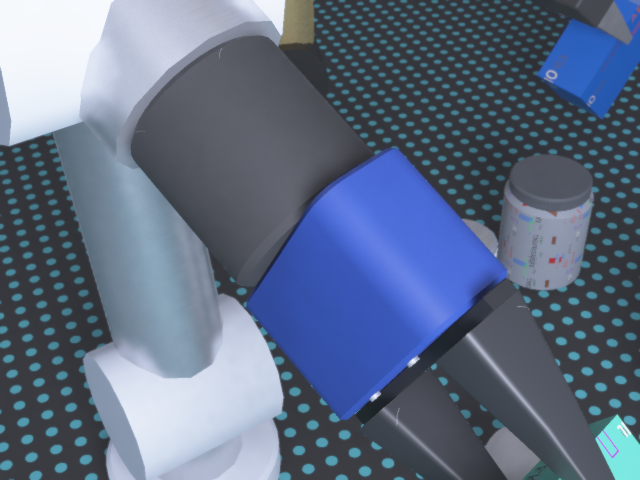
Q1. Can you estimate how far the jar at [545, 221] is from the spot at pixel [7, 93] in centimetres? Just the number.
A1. 67.9

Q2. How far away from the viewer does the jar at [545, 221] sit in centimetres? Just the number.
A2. 94.7

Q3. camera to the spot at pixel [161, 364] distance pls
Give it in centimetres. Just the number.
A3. 71.2

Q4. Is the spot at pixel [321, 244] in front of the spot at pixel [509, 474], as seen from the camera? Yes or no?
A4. Yes.

